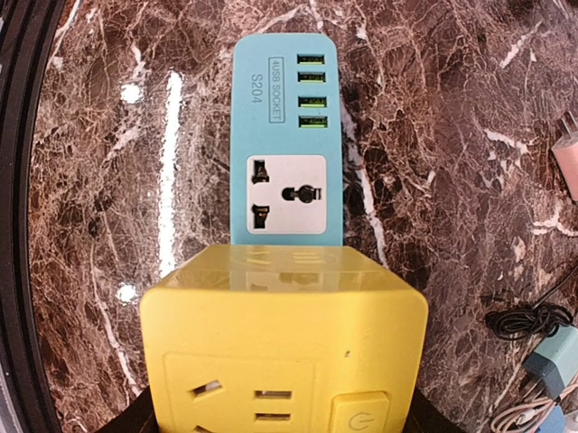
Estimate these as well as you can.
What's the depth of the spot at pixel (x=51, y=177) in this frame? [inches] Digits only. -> 6.4
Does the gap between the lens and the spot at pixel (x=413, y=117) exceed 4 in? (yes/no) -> Yes
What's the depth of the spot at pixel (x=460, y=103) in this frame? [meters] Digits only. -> 0.158
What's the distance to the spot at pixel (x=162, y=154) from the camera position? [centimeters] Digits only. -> 16.2
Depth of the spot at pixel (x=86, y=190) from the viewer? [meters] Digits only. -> 0.163
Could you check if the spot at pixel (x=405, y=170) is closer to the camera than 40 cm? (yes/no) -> Yes
